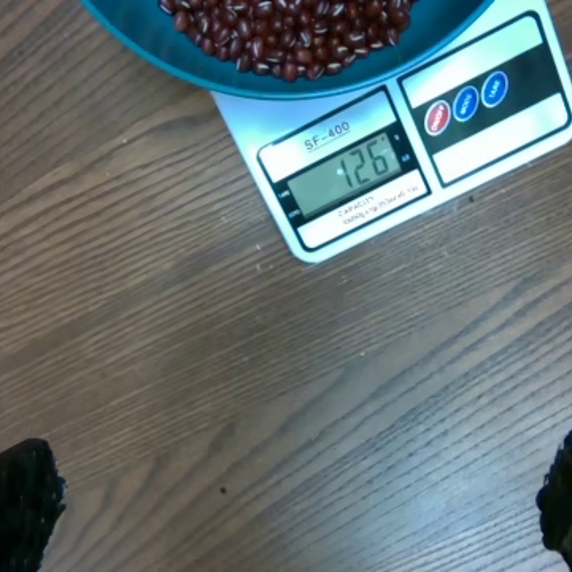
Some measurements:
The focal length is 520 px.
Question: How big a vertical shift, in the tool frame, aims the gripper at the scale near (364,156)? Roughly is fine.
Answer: up: 0.02 m

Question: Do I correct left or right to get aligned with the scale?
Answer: right

